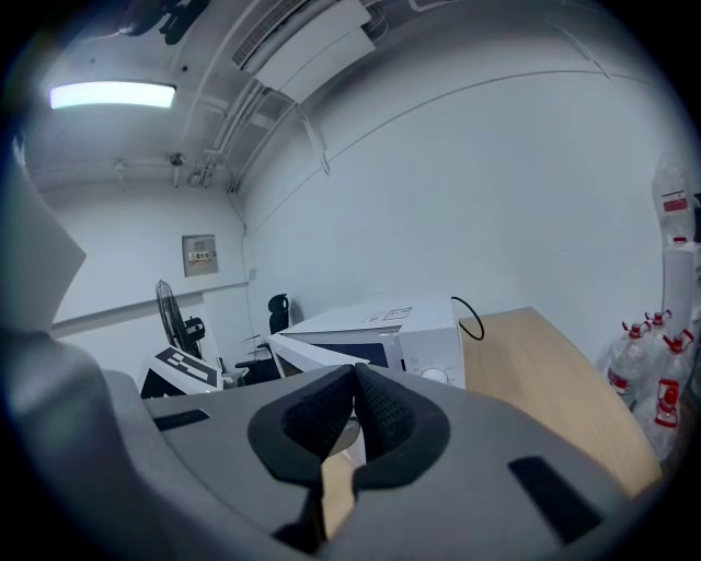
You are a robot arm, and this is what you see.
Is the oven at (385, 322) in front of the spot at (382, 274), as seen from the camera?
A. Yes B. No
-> A
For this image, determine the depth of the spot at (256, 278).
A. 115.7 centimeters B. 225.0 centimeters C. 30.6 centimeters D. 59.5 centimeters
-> B
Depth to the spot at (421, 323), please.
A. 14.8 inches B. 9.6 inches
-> B
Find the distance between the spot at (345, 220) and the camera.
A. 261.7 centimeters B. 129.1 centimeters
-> B
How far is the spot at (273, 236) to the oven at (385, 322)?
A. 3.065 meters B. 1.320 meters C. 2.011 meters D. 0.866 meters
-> C
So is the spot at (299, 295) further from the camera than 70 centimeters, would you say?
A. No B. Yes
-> B
